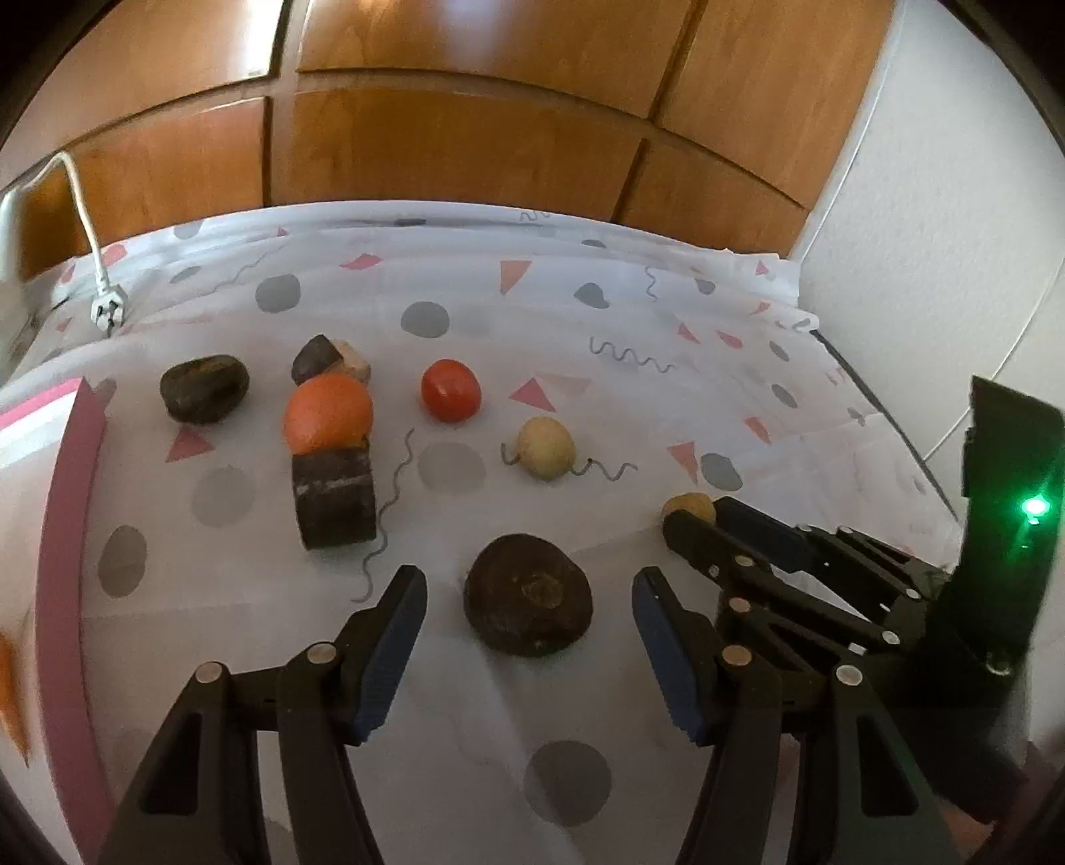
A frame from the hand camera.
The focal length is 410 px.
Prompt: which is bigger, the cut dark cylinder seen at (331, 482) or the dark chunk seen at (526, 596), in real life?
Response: the dark chunk

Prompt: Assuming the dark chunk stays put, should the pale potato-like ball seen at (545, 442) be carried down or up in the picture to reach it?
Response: down

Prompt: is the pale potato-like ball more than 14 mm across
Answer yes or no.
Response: yes

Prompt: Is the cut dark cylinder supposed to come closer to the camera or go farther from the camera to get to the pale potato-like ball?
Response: farther

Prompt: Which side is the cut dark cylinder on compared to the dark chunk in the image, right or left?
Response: left

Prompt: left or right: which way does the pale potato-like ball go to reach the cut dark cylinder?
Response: left

